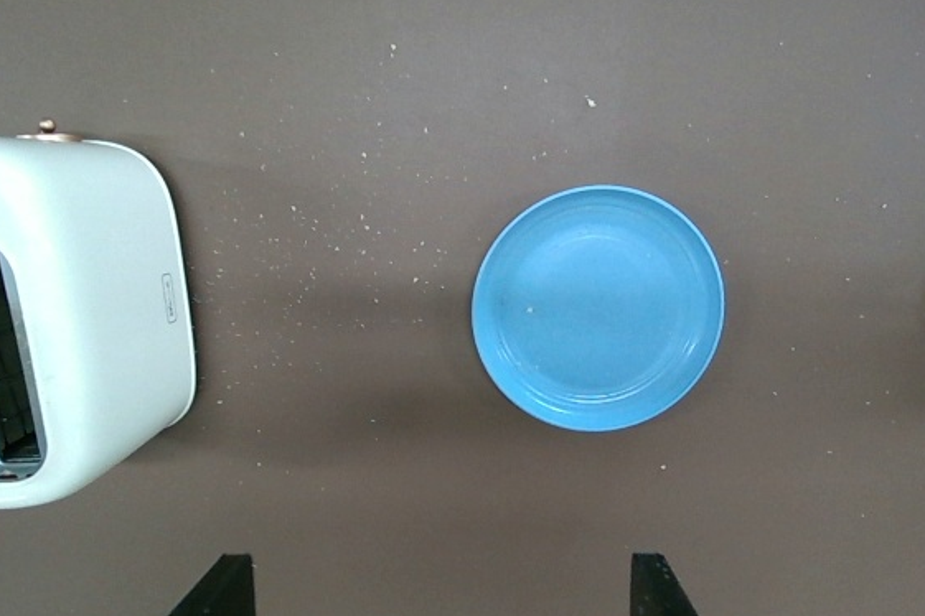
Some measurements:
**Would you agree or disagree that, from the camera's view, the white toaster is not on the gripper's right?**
agree

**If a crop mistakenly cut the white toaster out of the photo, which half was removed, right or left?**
left

